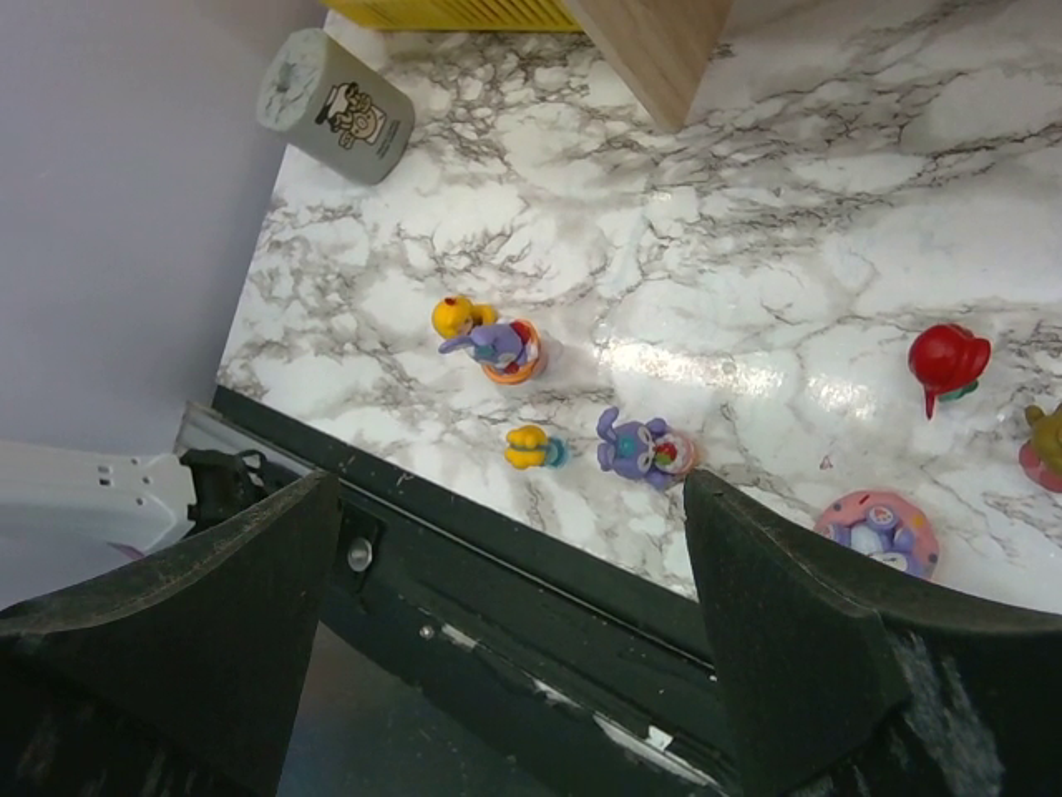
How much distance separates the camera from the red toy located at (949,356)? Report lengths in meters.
0.319 meters.
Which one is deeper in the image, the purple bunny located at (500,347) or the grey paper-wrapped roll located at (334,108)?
The grey paper-wrapped roll.
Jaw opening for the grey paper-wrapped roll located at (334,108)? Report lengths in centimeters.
9.9 centimeters.
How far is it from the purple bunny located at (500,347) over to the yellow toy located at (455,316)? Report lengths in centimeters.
7.2 centimeters.
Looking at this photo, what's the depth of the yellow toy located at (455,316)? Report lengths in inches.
20.0 inches.
